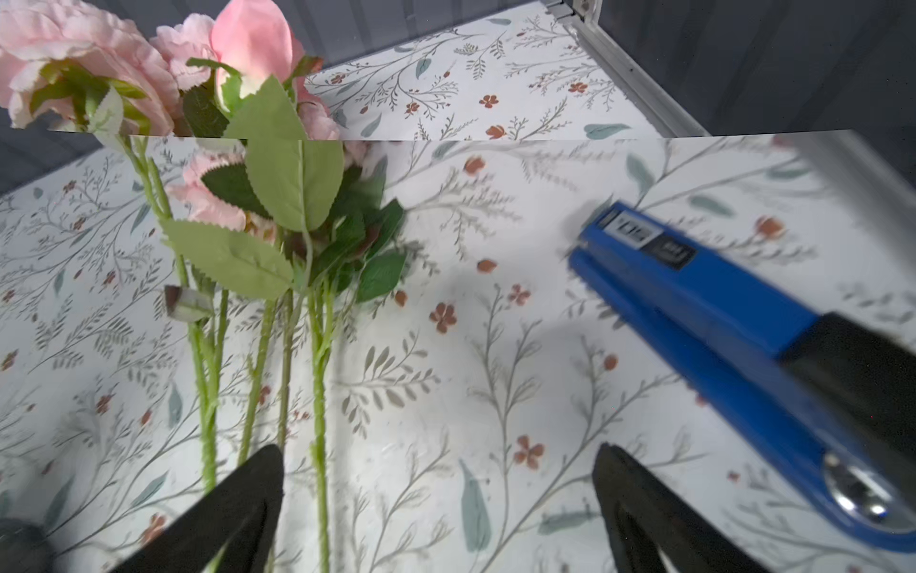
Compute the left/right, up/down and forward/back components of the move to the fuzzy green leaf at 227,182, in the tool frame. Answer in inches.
4.5 left, 2.2 up and 4.2 forward
